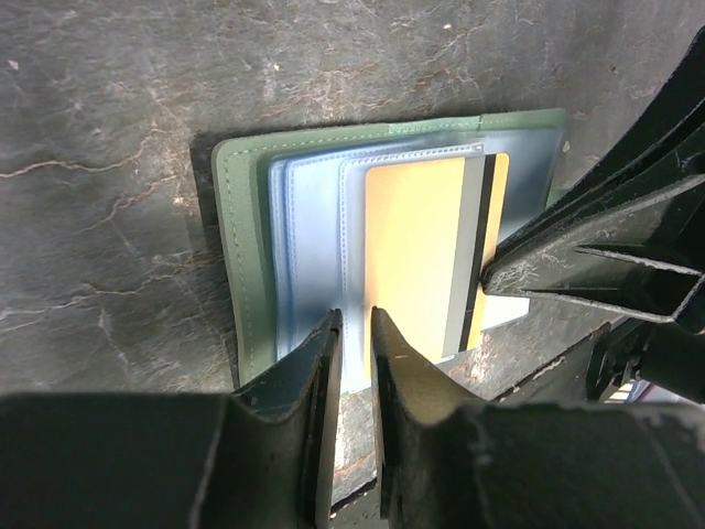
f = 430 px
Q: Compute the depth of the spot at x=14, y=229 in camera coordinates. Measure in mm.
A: Maybe 93 mm.
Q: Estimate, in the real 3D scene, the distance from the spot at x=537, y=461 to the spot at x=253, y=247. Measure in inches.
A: Estimated: 4.1 in.
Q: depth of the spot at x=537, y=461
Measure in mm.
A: Estimated at 30 mm.
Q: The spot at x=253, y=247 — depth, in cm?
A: Approximately 12.4 cm.
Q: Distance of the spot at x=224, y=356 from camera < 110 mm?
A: no
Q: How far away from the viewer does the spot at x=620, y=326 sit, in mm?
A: Somewhere near 378 mm.
